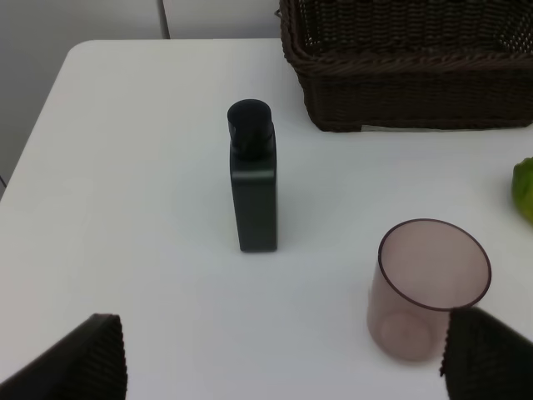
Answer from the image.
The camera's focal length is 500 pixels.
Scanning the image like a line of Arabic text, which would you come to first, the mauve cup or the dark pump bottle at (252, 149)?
the mauve cup
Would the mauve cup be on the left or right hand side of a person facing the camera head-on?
left
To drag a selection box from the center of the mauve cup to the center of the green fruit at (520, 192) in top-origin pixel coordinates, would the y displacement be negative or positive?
negative
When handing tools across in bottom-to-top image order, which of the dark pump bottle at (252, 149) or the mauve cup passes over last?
the dark pump bottle
